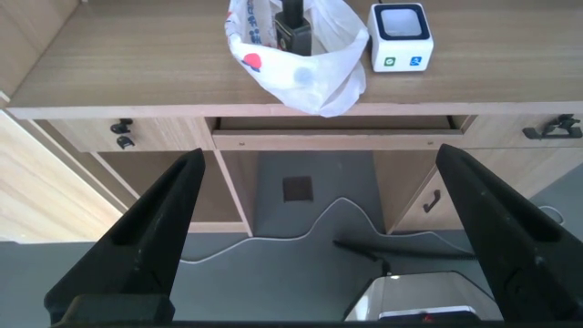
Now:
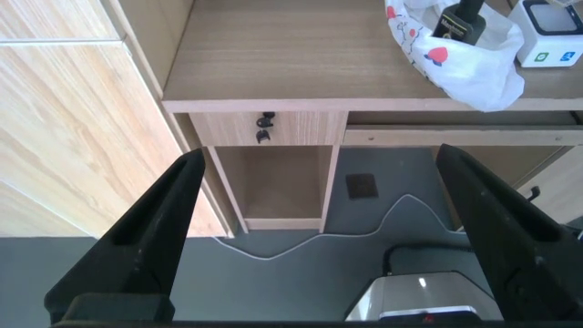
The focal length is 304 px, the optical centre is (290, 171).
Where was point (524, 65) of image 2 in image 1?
[375, 69]
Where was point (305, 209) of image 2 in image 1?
[229, 212]
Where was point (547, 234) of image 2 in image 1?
on the gripper
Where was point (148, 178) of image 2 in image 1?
[38, 182]
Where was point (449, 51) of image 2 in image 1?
[262, 57]
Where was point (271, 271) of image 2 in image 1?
[197, 274]
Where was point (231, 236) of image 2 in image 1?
hidden
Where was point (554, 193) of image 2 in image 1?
hidden
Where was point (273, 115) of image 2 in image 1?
[131, 121]
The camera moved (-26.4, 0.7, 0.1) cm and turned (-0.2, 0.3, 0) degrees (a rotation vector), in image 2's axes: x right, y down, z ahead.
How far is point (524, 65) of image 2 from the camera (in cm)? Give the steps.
Same point in image 1: (375, 69)
Lens distortion: small
Corrected for the turn = (375, 69) rotated by (0.2, -0.3, 0) degrees = (373, 68)
Disparity in x = 373 - 524 = -151 px
Pixels from centre = 373 - 290 = 83 px
Depth = (focal length × move right - pixels from centre × move ahead) / disparity = (304 × (-26.4) - 83 × 0.1) / (-151) = (-8025.6 - 8.3) / (-151) = -8033.9 / (-151) = 53.2 cm
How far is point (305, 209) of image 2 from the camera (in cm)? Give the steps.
Same point in image 1: (229, 212)
Lens distortion: small
Corrected for the turn = (229, 212) rotated by (0.2, -0.3, 0) degrees = (227, 211)
Disparity in x = 227 - 305 = -78 px
Pixels from centre = 227 - 290 = -63 px
Depth = (focal length × move right - pixels from centre × move ahead) / disparity = (304 × (-26.4) - (-63) × 0.1) / (-78) = (-8025.6 - (-6.3)) / (-78) = -8019.3 / (-78) = 102.8 cm
